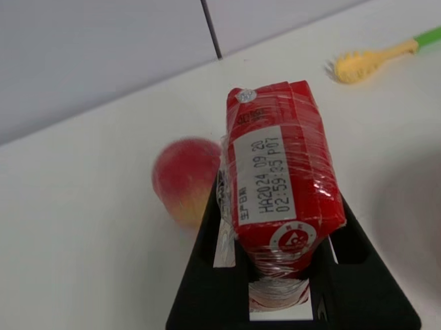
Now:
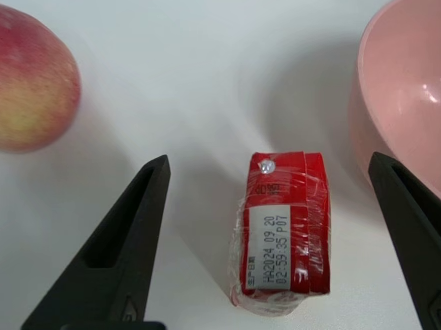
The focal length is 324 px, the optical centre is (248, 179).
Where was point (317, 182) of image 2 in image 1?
moved
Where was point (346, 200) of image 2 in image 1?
[435, 297]
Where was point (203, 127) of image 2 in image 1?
hidden
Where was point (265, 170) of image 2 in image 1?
moved
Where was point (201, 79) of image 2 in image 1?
hidden
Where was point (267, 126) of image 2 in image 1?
[369, 224]
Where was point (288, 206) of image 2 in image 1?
moved
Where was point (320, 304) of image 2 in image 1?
out of view
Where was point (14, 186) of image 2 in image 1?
[189, 249]
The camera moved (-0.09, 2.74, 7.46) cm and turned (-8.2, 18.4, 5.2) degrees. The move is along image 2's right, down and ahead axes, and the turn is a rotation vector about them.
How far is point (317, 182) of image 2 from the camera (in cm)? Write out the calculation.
Same point in image 1: it moved, so can't triangulate
Depth ≈ 10.9 cm
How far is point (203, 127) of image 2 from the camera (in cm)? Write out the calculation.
Same point in image 1: hidden, so can't triangulate
Depth ≈ 21.2 cm
